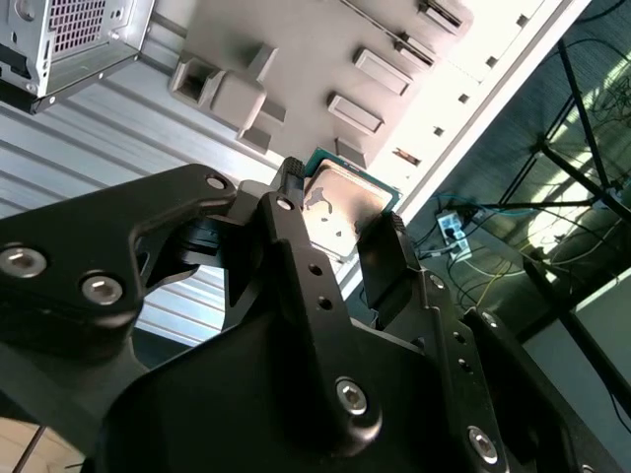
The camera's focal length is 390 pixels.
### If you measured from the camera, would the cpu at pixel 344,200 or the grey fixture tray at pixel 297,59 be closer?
the cpu

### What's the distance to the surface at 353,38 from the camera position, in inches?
14.0 in

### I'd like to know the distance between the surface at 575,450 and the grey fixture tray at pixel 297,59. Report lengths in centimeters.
36.0 cm

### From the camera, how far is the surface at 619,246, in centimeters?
152.7 cm

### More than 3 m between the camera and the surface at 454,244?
nope

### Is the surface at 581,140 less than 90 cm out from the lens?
nope

